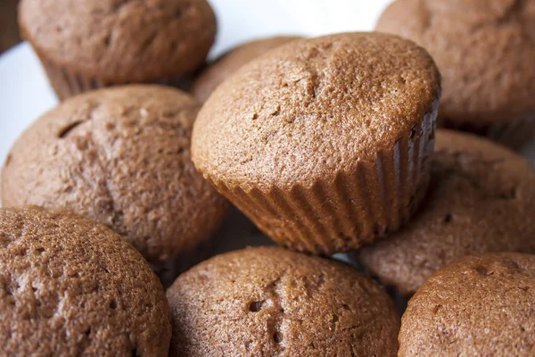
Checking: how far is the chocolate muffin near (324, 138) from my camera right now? Approx. 0.211 m.
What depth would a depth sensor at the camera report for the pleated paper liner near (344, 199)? Approx. 0.221 m.
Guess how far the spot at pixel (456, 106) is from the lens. Approx. 0.293 m.
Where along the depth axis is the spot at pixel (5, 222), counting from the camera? Approx. 0.211 m.
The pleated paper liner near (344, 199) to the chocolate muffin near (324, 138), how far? Approx. 0.021 m.
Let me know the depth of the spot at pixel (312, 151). Approx. 0.210 m.
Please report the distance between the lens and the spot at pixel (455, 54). Approx. 0.292 m.
